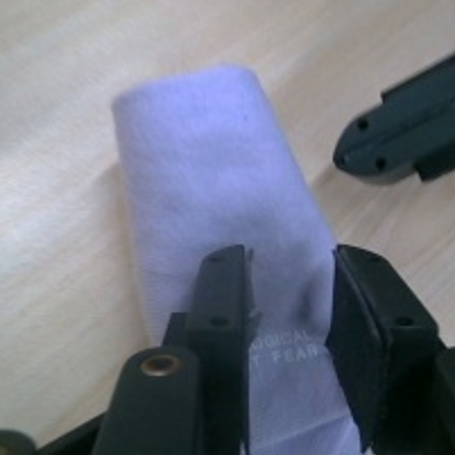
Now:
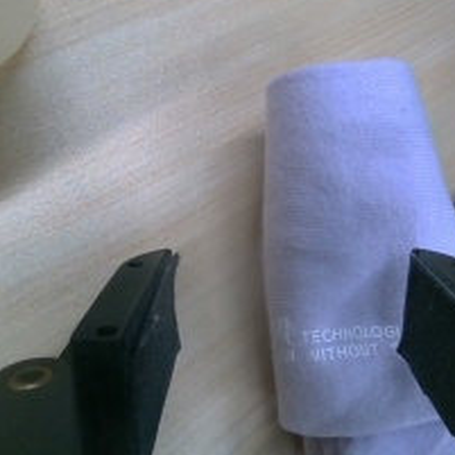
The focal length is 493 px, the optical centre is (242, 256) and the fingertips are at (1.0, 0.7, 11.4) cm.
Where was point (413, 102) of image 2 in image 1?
[255, 108]
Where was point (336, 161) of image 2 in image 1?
[183, 179]
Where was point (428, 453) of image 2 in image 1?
out of view
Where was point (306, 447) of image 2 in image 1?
out of view
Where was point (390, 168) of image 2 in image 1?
[241, 178]
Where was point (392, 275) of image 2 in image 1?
[265, 283]
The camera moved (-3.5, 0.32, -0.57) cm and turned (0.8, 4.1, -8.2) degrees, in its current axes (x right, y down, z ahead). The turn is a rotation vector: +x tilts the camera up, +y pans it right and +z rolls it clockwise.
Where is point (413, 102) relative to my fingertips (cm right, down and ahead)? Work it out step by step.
In image 1: (255, 108)
Lens distortion: small
With the camera's turn undone = (255, 108) rotated by (-0.8, -4.1, 8.2) degrees = (240, 116)
Shift in x = 240 - 413 = -173 px
Pixels from centre = 240 - 242 = -2 px
Depth = (focal length * move right - pixels from centre * move ahead) / shift = (493 * (-3.5) - (-2) * (-0.57)) / (-173) = (-1725.5 - 1.14) / (-173) = -1726.64 / (-173) = 10.0 cm
Right of the camera = (x - centre x) * depth / focal length = (413 - 242) * 10.0 / 493 = 3.5 cm
Down from the camera = (y - centre y) * depth / focal length = (102 - 256) * 10.0 / 493 = -3.1 cm
From the fingertips = (right, down, depth) - fingertips = (3.5, -3.1, 10.0) - (1.0, 0.7, 11.4) = (2.5, -3.8, -1.4) cm
If I closed now, would that point be between the fingertips? no
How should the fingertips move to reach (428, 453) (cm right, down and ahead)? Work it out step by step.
In image 1: out of view, so can't triangulate
Estimated depth ≈ 9.9 cm
Right of the camera = (x - centre x) * depth / focal length = (428 - 242) * 9.9 / 493 = 3.7 cm
Down from the camera = (y - centre y) * depth / focal length = (453 - 256) * 9.9 / 493 = 4.0 cm
From the fingertips = (right, down, depth) - fingertips = (3.7, 4.0, 9.9) - (1.0, 0.7, 11.4) = (2.7, 3.3, -1.5) cm
If I closed now, would that point be between the fingertips? no
